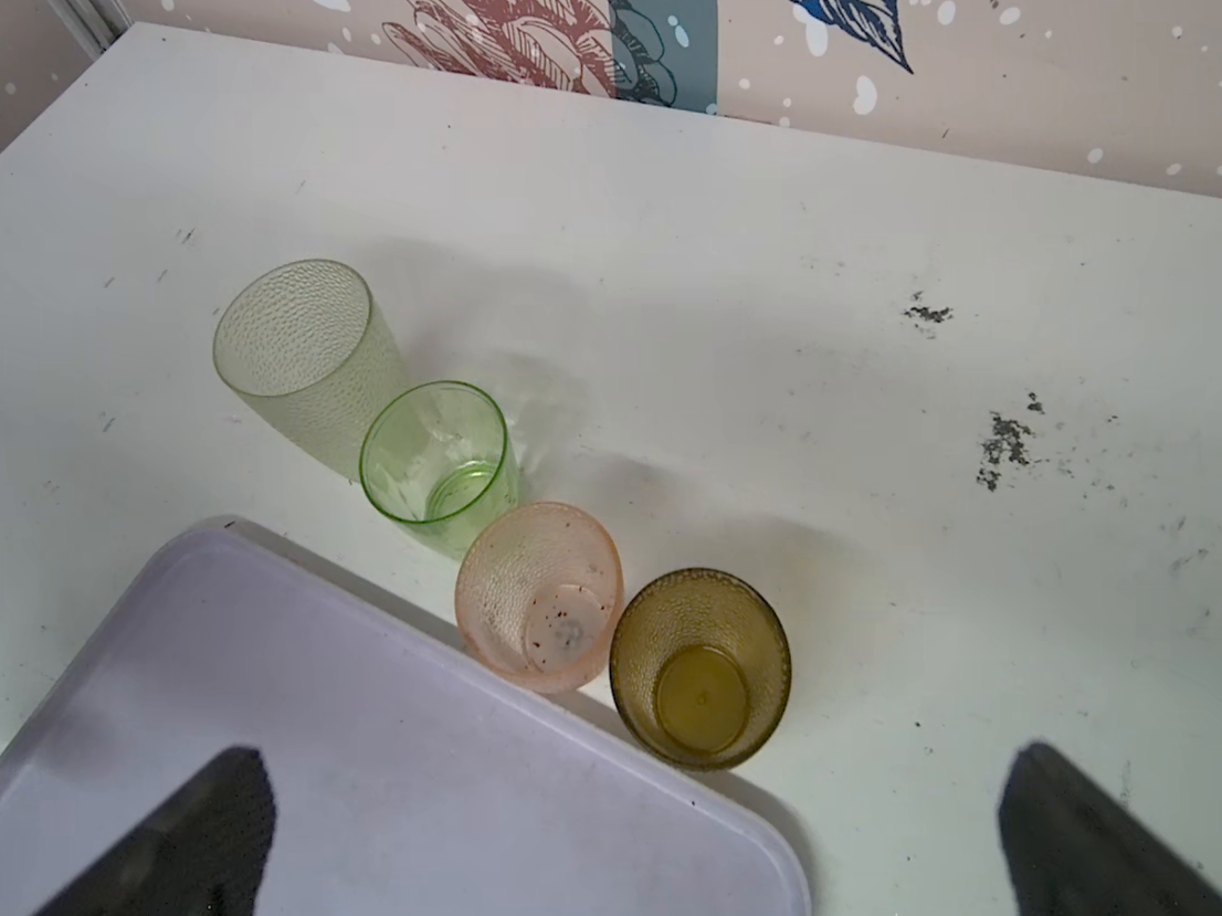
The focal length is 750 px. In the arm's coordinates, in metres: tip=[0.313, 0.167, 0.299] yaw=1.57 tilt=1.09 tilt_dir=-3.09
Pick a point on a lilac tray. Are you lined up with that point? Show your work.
Lilac tray: pixel (504, 875)
Where the gripper would land if lowered straight down: (701, 883)
Gap right in the picture ≈ -0.088 m
Gap up in the picture ≈ 0.003 m
Picture right, in the arm's axes = (cos(yaw), sin(yaw)) = (cos(1.57), sin(1.57)) = (0.001, 1.000)
Picture up, in the arm's axes = (-sin(yaw), cos(yaw)) = (-1.000, 0.001)
Move = gap right × picture right + gap up × picture up = -0.088 × (0.001, 1.000) + 0.003 × (-1.000, 0.001) = (-0.003, -0.088) m
Target = tip + move = (0.313, 0.167) + (-0.003, -0.088) = (0.310, 0.079) m
Length of the move = √((-0.003)² + (-0.088)²) = 0.088 m
Lined up (within 0.02 m)? 0.088 ≥ 0.02, so no
